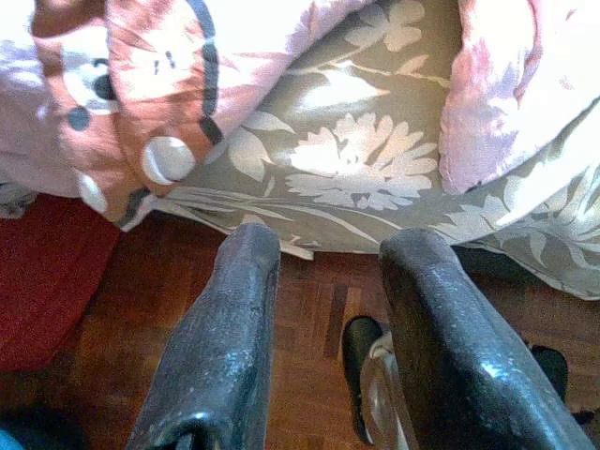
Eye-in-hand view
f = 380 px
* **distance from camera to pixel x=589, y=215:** 9.8 in
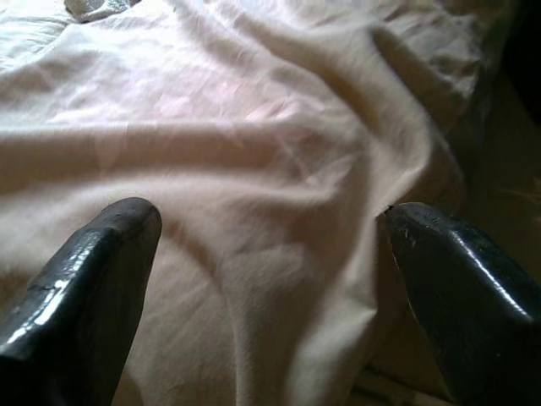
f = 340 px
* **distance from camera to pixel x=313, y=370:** 4.4 in
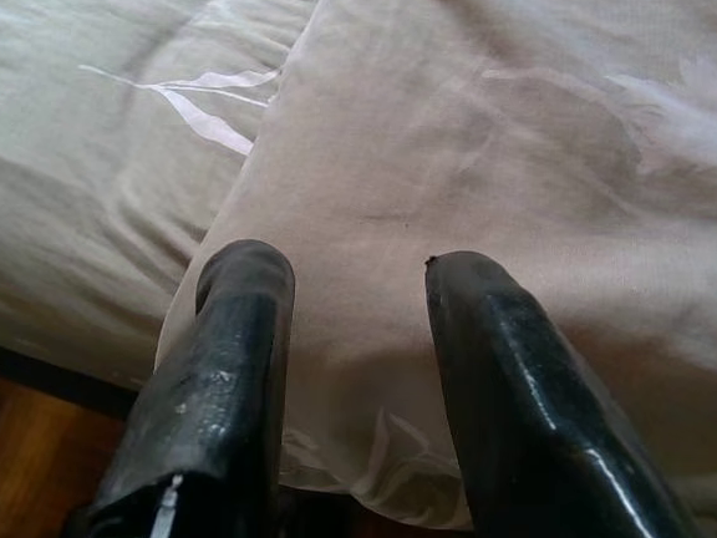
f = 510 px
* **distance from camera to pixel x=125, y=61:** 11.7 in
